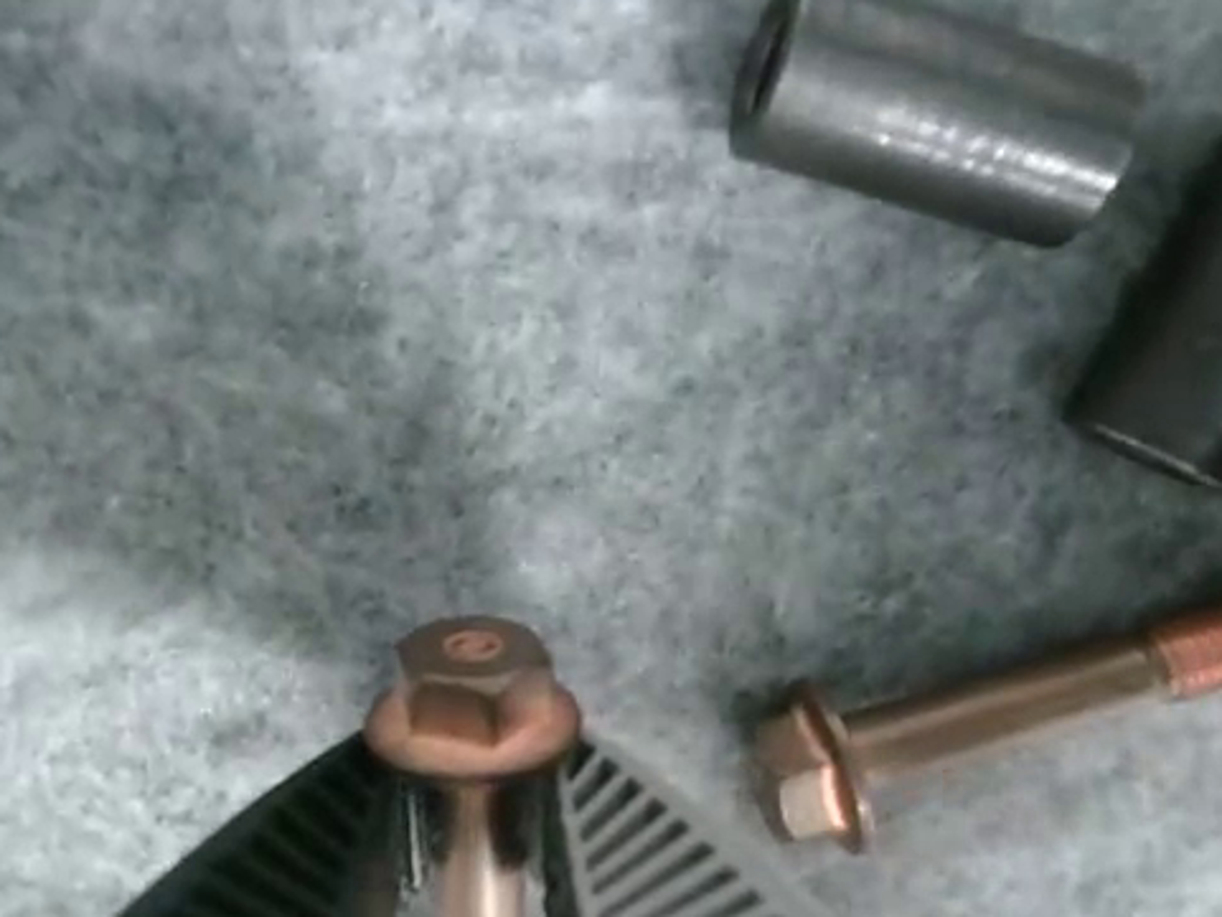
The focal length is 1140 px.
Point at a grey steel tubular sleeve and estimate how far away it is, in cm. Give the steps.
Location: (976, 123)
Edges: (747, 55), (1126, 169)
Size in the image = √((1126 - 747)² + (169 - 55)²) = 396 px
True size ≈ 3.7 cm
Depth = focal length × true size / size in the image = 1140 × 3.7 / 396 = 10.7 cm
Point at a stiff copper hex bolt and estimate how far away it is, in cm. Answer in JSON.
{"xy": [478, 720], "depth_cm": 10.8}
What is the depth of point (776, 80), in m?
0.104
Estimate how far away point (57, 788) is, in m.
0.140
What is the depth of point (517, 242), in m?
0.122
